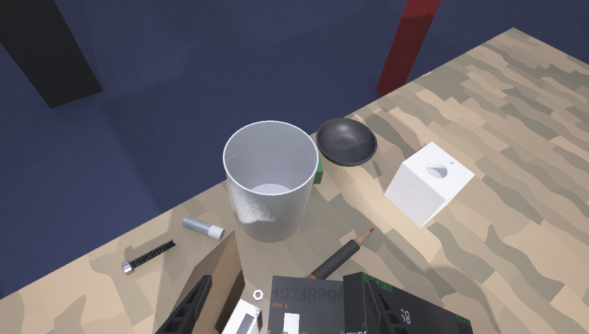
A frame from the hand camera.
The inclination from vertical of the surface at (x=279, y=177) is 3 deg.
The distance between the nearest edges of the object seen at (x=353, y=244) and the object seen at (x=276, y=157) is 0.050 m.
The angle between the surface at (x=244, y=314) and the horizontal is 0 deg.
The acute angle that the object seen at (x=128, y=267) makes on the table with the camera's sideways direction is 35 deg.
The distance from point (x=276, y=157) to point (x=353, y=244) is 0.138 m.
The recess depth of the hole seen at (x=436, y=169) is 0.015 m.
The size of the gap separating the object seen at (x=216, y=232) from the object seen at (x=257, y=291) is 0.072 m.
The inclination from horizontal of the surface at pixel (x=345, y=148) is 0 deg.
